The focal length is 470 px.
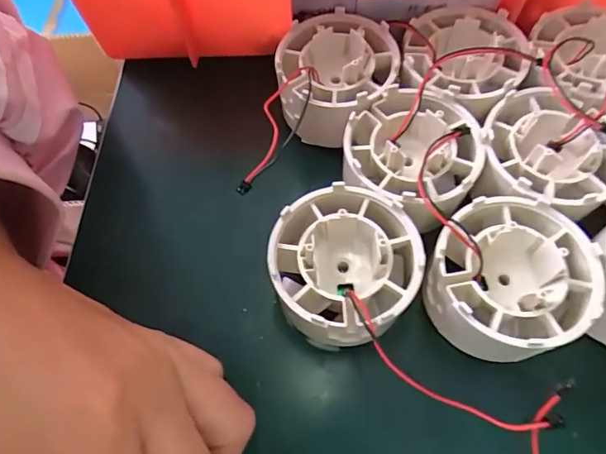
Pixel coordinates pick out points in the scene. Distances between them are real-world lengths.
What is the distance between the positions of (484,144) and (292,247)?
0.265 feet

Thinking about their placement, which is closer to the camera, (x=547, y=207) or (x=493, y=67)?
(x=547, y=207)

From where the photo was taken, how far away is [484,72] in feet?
0.629

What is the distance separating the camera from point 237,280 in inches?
8.46

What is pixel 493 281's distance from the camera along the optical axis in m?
0.167

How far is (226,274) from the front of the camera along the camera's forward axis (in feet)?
0.715

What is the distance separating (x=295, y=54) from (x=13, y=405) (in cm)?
16.2

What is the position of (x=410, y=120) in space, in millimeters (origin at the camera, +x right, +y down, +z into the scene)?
(42, -42, 184)

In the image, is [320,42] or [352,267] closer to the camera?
[352,267]

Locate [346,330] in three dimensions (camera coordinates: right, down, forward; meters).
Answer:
(0.014, 0.034, 0.157)

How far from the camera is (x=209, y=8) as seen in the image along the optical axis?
205mm

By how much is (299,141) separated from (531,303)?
0.120 meters

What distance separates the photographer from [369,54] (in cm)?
19.9

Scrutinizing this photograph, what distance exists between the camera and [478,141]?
17.4cm

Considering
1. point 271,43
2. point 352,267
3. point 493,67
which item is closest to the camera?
point 352,267

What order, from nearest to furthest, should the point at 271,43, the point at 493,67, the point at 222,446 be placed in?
1. the point at 222,446
2. the point at 493,67
3. the point at 271,43

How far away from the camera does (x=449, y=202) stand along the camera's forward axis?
17.0 centimetres

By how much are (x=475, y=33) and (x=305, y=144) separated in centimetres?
8.7

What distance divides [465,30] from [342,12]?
5.3 cm

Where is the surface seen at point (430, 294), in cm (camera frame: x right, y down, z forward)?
(4.6, 2.4, 17.2)

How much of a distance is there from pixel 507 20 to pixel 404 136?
6.9cm

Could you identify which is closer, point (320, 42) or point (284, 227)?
point (284, 227)

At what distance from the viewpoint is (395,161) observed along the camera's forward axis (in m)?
0.171
